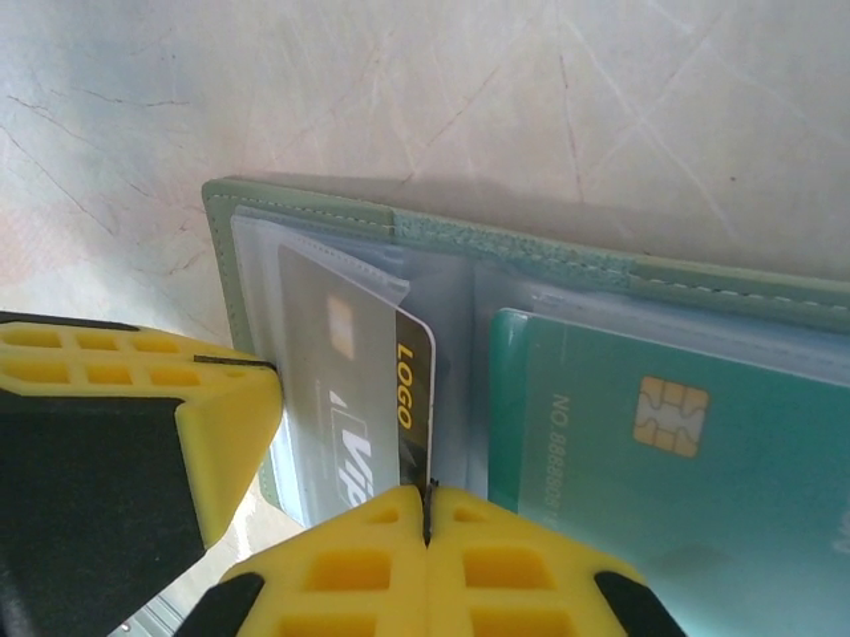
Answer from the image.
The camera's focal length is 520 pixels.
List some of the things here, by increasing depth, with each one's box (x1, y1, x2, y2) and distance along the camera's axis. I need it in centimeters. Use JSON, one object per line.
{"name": "teal bank card", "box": [489, 311, 850, 637], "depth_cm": 6.8}
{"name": "gray VIP card", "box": [278, 247, 434, 524], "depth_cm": 10.1}

